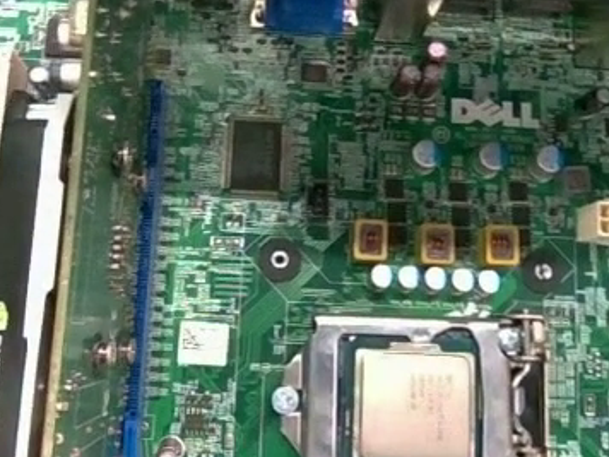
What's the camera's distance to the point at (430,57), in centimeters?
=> About 18.9 centimeters from the camera.
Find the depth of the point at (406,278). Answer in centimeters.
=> Somewhere near 18.2 centimeters.
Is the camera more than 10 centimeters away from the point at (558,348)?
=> Yes
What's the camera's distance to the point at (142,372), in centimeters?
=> The depth is 17.4 centimeters.
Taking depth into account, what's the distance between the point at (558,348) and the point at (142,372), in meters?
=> My estimate is 0.115 meters.
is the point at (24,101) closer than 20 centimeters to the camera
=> Yes
